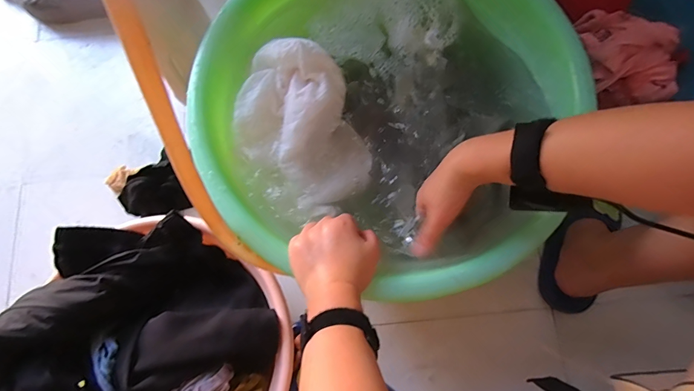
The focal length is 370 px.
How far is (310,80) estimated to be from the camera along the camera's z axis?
1.590 feet

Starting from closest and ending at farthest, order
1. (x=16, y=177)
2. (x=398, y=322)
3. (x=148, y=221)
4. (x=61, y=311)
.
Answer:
(x=61, y=311) → (x=148, y=221) → (x=398, y=322) → (x=16, y=177)

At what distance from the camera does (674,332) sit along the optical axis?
0.525 metres

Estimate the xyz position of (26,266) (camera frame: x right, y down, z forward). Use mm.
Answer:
(-548, 120, 636)

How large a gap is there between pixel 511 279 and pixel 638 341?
0.605 feet

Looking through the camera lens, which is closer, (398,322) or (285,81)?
(285,81)

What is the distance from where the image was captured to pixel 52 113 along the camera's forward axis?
706mm

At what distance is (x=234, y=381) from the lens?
1.566ft

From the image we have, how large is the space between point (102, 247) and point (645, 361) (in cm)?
77.6

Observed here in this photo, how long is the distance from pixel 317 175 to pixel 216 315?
21.5 cm

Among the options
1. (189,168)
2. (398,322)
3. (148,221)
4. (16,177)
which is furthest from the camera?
(16,177)

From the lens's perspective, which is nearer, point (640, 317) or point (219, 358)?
point (219, 358)

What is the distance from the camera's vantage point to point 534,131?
0.299m

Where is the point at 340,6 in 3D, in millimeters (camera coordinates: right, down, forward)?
(-9, -278, 548)

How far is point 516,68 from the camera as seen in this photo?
1.766ft

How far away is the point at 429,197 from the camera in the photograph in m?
0.402

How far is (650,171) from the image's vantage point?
23.8cm

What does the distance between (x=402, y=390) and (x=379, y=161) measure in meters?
0.362

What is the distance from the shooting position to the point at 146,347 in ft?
1.454

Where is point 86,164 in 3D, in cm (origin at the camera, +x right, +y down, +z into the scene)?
(-47.8, -5.7, 68.3)

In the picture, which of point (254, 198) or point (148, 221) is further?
point (148, 221)

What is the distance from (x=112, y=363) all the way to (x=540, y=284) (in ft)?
2.032

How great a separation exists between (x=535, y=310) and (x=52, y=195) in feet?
2.812
